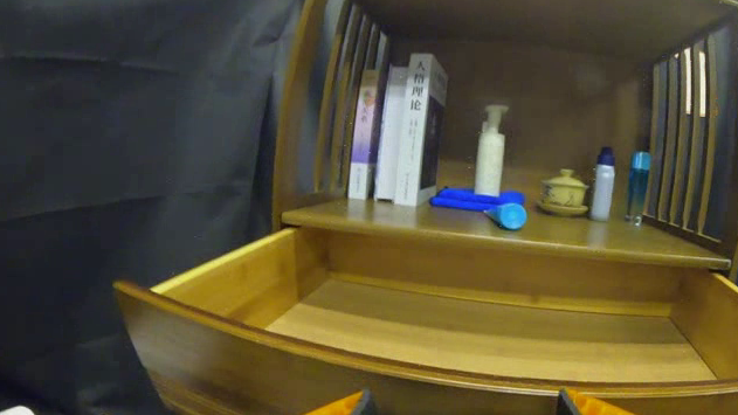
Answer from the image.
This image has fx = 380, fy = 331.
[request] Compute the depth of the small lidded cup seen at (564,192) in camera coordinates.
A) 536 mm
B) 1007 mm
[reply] A)
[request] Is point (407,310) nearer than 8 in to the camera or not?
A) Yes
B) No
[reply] B)
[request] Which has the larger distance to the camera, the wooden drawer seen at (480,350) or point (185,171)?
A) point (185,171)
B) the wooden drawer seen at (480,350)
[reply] A)
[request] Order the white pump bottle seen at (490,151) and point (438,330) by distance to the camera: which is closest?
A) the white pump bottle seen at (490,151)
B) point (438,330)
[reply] B)
